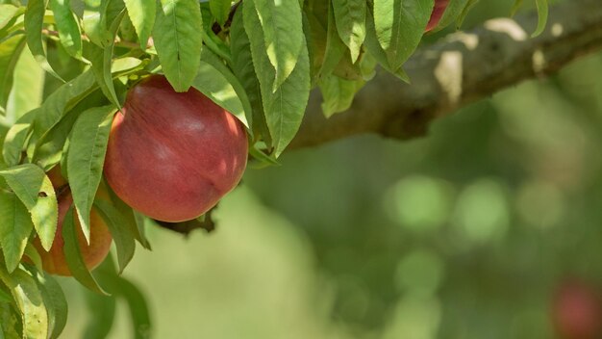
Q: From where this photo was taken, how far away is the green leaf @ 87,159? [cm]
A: 92.5cm.
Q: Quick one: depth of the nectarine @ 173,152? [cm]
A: 95.5cm.
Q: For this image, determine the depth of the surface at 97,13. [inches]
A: 35.3in.
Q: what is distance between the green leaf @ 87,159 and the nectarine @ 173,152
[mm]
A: 50mm.
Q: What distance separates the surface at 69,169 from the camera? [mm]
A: 921mm.
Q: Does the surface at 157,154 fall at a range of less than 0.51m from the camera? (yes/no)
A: No.
